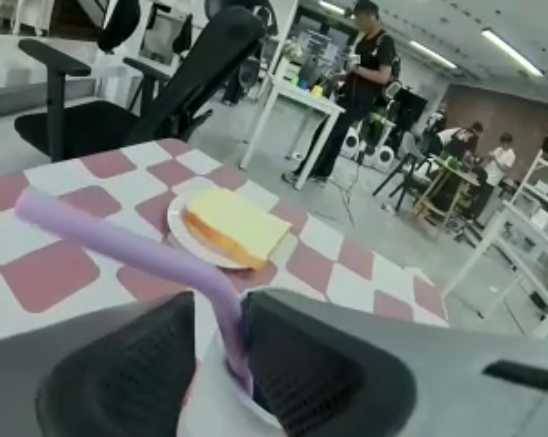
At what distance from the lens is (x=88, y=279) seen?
9.05 inches

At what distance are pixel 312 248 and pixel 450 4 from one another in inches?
180.11

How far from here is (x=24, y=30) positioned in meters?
1.852

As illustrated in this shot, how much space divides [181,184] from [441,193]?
311.5 cm

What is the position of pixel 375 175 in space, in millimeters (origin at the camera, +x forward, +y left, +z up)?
(3827, -1435, 561)

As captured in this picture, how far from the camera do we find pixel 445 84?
4509 millimetres

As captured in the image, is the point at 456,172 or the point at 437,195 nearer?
the point at 456,172

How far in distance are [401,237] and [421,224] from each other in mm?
739

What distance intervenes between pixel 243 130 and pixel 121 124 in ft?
7.003

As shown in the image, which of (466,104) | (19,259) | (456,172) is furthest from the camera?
(466,104)

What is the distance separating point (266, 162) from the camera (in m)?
2.443

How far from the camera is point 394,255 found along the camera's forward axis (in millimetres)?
2129

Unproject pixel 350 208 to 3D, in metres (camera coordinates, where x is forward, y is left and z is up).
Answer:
(2.481, -0.678, 0.079)

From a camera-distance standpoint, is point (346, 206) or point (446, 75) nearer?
point (346, 206)

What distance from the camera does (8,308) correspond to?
165 mm

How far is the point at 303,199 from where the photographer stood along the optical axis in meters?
2.176

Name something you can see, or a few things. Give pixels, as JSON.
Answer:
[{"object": "purple straw", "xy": [119, 244]}]

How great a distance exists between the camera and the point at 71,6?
2464 millimetres
